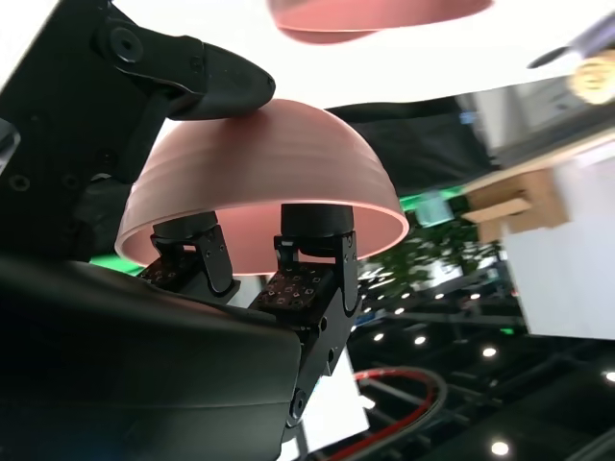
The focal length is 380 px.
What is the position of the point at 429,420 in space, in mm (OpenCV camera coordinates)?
(1134, 1783, 3583)

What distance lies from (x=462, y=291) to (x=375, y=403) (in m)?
1.696

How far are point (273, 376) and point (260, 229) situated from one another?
14.7 cm

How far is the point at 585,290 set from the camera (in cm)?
195.1

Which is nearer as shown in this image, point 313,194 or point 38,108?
point 38,108

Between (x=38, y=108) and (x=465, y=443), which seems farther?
(x=465, y=443)

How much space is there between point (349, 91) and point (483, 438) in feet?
11.972

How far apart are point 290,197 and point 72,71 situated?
0.057 m

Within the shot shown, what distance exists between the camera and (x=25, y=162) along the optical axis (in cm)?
6.1

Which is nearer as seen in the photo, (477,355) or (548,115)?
(548,115)

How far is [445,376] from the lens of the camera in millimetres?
4136

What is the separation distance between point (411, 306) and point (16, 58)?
16.387ft

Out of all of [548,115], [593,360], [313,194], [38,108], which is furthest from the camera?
[593,360]

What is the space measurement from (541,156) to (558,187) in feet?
1.410

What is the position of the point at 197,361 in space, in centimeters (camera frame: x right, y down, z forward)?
(-2.0, 2.3, 6.7)

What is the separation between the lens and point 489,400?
3608 mm

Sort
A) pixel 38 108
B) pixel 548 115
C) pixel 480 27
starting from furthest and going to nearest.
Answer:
pixel 548 115
pixel 480 27
pixel 38 108

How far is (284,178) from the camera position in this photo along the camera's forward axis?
0.108 m

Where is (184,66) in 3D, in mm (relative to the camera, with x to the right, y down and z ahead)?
(-28, -37, 83)

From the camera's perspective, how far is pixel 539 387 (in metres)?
3.548

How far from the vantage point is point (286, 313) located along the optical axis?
111 mm

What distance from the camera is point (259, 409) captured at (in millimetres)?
80

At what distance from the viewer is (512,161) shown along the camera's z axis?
1.756 metres
